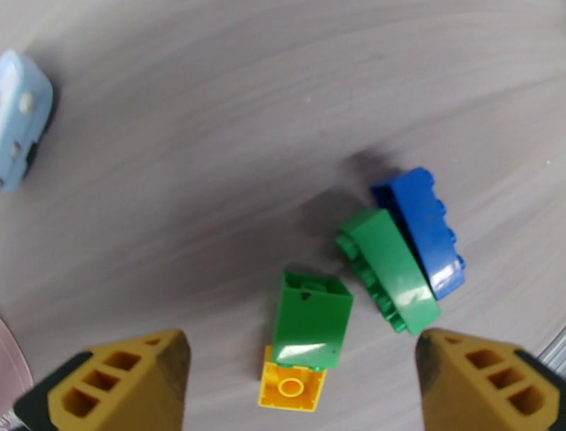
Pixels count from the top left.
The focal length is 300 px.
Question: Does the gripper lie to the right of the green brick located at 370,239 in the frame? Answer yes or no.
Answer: no

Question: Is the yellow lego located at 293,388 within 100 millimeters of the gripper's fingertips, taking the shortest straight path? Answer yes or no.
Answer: yes

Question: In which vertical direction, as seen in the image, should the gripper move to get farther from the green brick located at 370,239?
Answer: down

